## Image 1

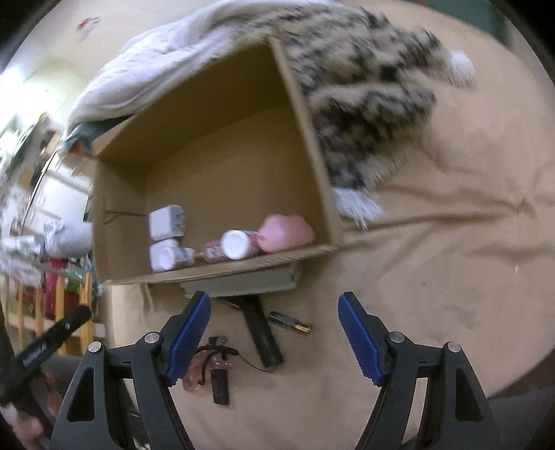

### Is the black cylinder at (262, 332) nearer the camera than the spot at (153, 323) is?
yes

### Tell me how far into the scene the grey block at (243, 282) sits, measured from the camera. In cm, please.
18.5

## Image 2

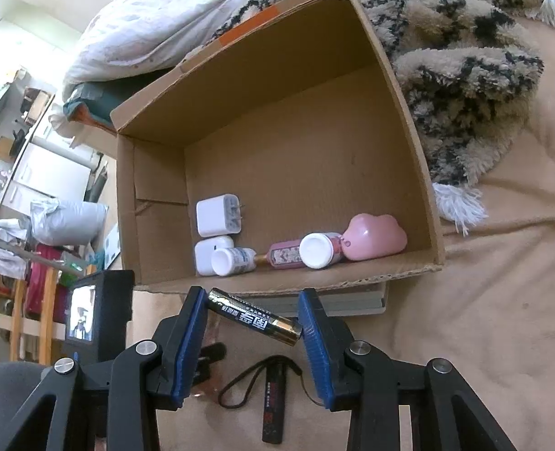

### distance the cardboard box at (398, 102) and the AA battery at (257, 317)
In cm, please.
12.4

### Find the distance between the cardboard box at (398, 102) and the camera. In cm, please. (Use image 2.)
12.6

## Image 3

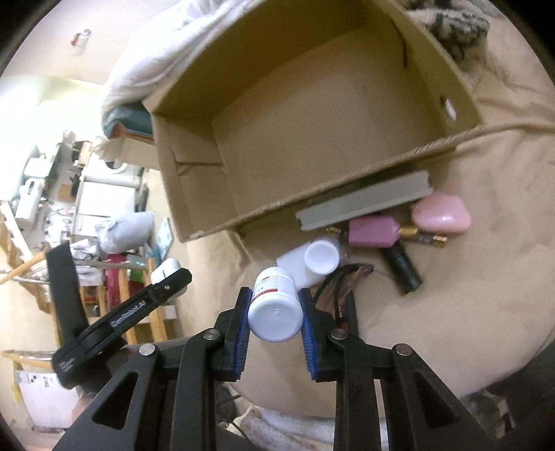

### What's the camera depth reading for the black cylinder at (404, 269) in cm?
15.2

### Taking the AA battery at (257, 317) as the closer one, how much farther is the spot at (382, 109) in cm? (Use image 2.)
12.0

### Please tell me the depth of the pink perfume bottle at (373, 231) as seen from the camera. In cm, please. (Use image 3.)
16.0

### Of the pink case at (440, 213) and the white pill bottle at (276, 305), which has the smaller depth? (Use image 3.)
white pill bottle

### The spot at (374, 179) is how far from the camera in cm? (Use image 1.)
18.4

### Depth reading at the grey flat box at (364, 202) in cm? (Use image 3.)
16.1

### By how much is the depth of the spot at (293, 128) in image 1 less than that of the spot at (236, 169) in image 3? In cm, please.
6.8

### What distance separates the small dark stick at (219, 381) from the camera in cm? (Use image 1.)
18.6

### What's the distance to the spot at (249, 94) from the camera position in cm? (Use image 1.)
19.4

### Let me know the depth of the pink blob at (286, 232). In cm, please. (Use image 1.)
20.1

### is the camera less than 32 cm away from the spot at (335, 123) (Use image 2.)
yes

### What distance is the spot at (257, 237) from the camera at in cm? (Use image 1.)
20.4

